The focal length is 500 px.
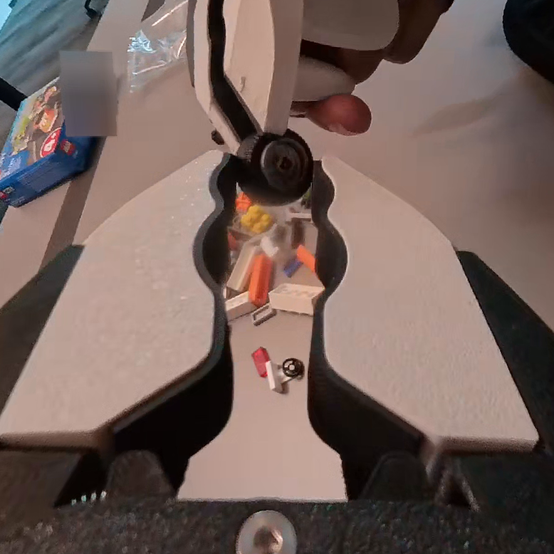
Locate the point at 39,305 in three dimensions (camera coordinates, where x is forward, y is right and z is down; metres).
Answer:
(0.082, -0.038, 0.003)

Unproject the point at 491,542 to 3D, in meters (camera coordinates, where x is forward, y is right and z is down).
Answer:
(0.055, 0.021, 0.025)

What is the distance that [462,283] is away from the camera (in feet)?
0.288

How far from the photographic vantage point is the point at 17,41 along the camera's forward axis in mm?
4381

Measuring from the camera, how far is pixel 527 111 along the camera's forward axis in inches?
10.42

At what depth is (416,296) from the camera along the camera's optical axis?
0.085 m

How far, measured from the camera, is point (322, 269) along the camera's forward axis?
0.107 m

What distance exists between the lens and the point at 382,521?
56mm

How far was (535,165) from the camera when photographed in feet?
0.825

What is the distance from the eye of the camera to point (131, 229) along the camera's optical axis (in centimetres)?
9.7

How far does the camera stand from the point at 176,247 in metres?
0.093

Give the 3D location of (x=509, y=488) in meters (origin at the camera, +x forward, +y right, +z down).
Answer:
(0.063, 0.027, 0.023)
